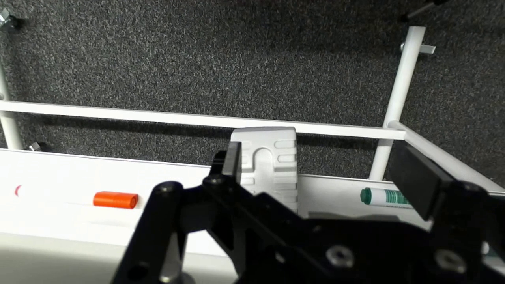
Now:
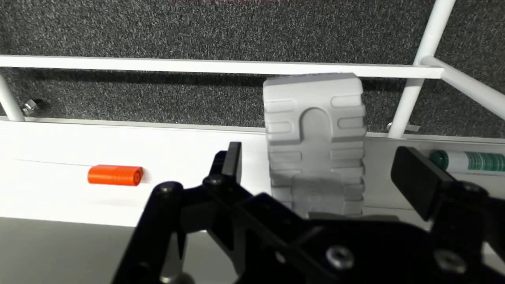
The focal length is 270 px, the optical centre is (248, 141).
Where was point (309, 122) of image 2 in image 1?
[259, 157]
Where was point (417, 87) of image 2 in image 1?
[387, 147]
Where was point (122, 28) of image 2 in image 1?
[130, 84]
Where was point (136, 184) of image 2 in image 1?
[132, 208]
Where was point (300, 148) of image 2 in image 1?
[253, 175]
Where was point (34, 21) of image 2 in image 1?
[54, 75]
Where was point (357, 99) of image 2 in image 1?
[291, 143]
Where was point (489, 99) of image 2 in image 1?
[439, 158]
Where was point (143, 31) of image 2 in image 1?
[148, 88]
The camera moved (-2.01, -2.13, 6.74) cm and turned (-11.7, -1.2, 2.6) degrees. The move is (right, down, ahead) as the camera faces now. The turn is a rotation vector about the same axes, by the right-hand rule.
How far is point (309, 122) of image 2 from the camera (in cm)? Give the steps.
Match in image 1: (259, 157)
Lens distortion: small
With the camera's turn undone = (259, 157) rotated by (11.7, 1.2, -2.6) degrees = (264, 101)
Parallax in x = 264 − 309 = -45 px
Pixels from centre = 264 − 248 = 16 px
Depth = (focal length × move right − pixels from centre × move ahead) ÷ parallax = (270 × (-2.01) − 16 × 6.74) ÷ (-45) = (-542.7 − 107.84) ÷ (-45) = -650.54 ÷ (-45) = 14.5 cm
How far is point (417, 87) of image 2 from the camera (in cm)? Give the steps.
Match in image 1: (387, 147)
Lens distortion: small
With the camera's turn undone = (387, 147) rotated by (11.7, 1.2, -2.6) degrees = (396, 84)
Parallax in x = 396 − 417 = -21 px
Pixels from centre = 396 − 248 = 148 px
Depth = (focal length × move right − pixels from centre × move ahead) ÷ parallax = (270 × (-2.01) − 148 × 6.74) ÷ (-21) = (-542.7 − 997.52) ÷ (-21) = -1540.22 ÷ (-21) = 73.3 cm
